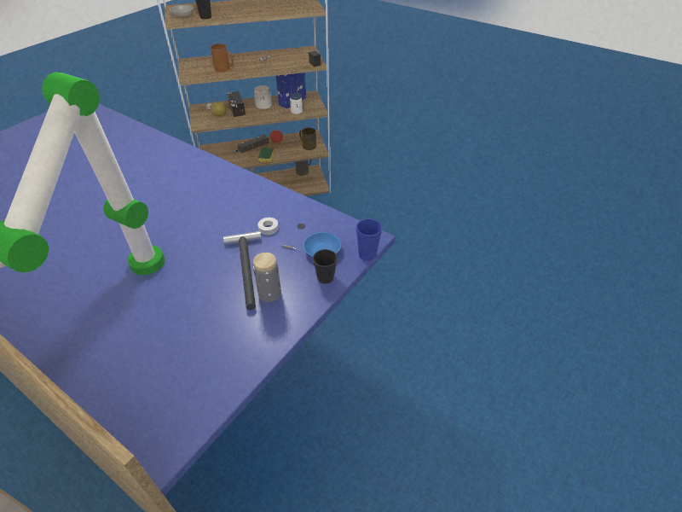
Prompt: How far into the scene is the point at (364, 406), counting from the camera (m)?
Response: Around 1.87 m.

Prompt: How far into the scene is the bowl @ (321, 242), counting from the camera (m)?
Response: Around 1.41 m.

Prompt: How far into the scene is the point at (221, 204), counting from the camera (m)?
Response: Around 1.55 m.

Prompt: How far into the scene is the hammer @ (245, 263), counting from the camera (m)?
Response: Around 1.32 m.

